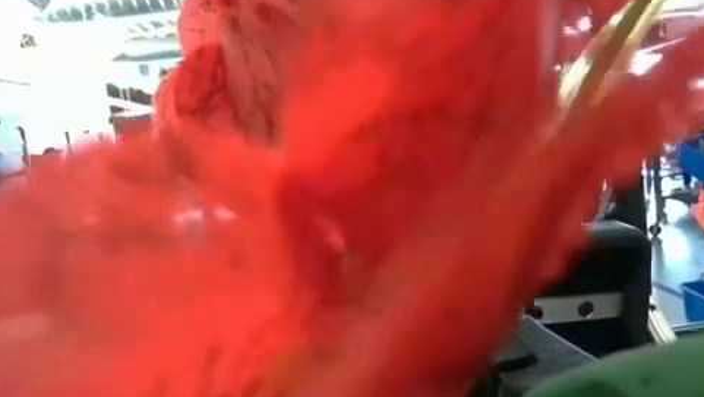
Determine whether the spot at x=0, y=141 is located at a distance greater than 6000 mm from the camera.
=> no
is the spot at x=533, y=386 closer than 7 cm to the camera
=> yes
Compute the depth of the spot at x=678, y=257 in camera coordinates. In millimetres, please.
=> ~3168 mm
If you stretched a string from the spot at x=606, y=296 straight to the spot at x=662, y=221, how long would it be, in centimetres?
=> ~400 cm
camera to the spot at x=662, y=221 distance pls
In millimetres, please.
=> ~3478 mm
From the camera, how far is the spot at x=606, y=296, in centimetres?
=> ~18 cm
